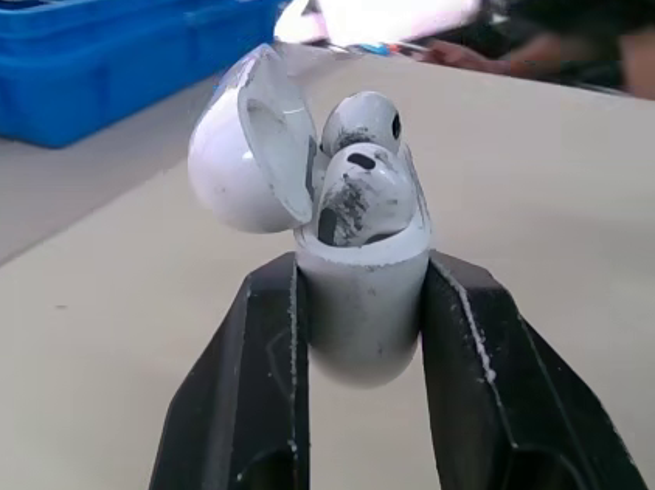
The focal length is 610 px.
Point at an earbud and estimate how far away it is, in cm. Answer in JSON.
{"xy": [368, 191], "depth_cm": 8.1}
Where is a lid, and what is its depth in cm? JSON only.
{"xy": [255, 141], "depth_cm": 7.5}
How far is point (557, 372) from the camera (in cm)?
6.7
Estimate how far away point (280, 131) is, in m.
0.087
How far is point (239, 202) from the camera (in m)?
0.077
